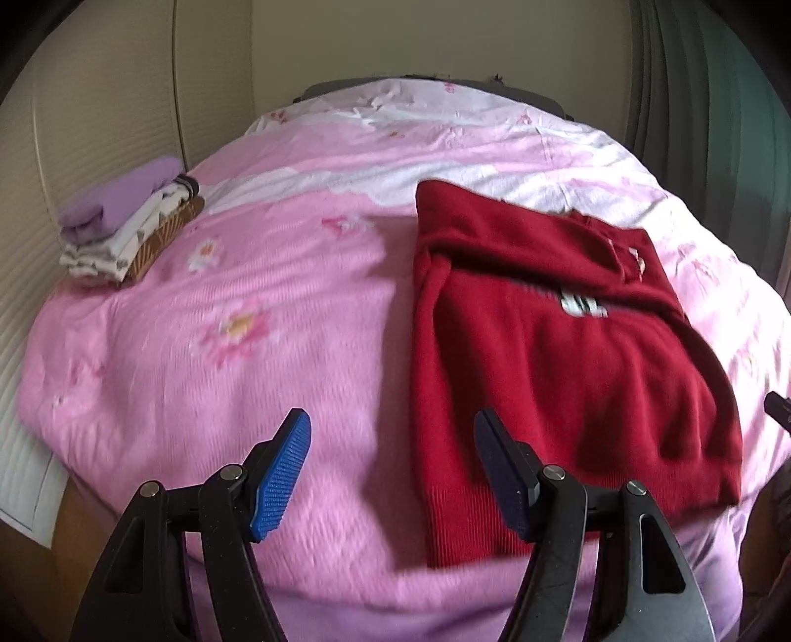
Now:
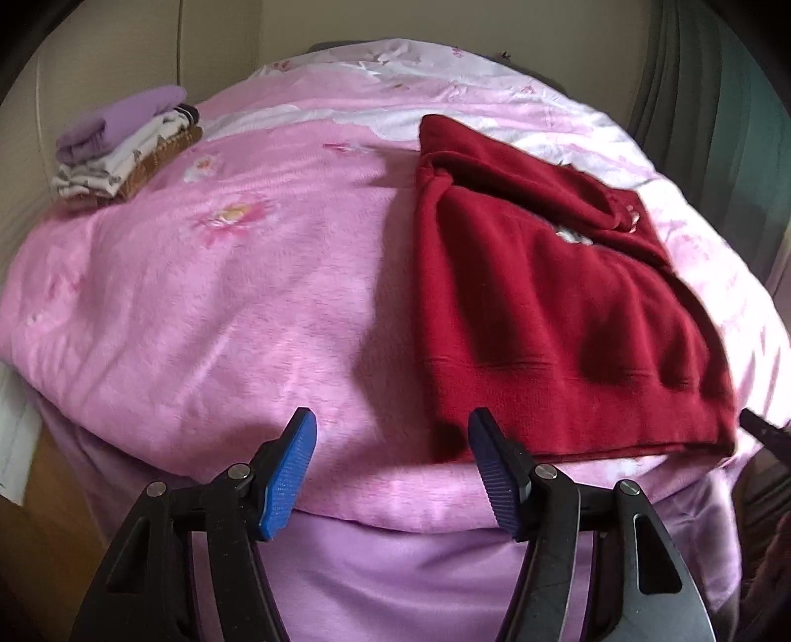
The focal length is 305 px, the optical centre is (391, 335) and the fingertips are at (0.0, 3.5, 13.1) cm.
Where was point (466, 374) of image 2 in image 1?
[462, 500]
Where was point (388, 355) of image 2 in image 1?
[390, 479]
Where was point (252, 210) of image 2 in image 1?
[255, 323]
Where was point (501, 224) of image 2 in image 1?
[500, 320]
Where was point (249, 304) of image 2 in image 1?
[263, 432]
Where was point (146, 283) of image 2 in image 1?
[166, 400]
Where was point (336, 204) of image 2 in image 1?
[335, 312]
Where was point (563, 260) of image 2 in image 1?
[564, 349]
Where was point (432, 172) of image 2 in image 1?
[429, 262]
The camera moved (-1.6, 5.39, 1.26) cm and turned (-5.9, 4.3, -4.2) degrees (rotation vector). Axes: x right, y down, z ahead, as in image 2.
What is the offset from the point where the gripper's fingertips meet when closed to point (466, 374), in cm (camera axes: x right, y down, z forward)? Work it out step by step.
Same point in image 1: (462, 500)
Lens distortion: too large to triangulate
Depth by eye ≈ 13.7 cm
Right of the camera = (x - centre x) * depth / focal length = (466 - 391) * 13.7 / 305 = 3.4 cm
Down from the camera = (y - centre y) * depth / focal length = (374 - 335) * 13.7 / 305 = 1.8 cm
Offset = (right, down, depth) - fingertips = (3.4, 1.8, 13.7) - (0.0, 3.5, 13.1) = (3.4, -1.7, 0.6) cm
Between the fingers? maybe
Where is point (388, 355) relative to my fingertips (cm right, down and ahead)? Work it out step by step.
Same point in image 1: (390, 479)
Lens distortion: too large to triangulate
Depth by eye ≈ 14.9 cm
Right of the camera = (x - centre x) * depth / focal length = (388 - 391) * 14.9 / 305 = -0.1 cm
Down from the camera = (y - centre y) * depth / focal length = (355 - 335) * 14.9 / 305 = 1.0 cm
Offset = (right, down, depth) - fingertips = (-0.1, 1.0, 14.9) - (0.0, 3.5, 13.1) = (-0.1, -2.5, 1.8) cm
Between the fingers? no
